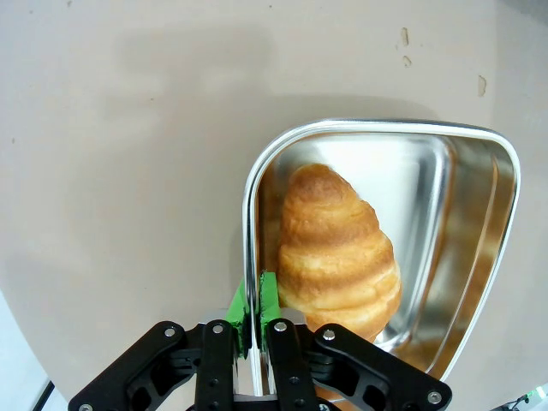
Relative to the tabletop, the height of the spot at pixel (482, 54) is 0.0 cm.
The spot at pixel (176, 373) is 9.1 cm above the tabletop.
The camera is 15.9 cm above the tabletop.
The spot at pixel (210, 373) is 10.2 cm above the tabletop.
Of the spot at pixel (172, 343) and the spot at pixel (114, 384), the spot at pixel (114, 384) is higher.
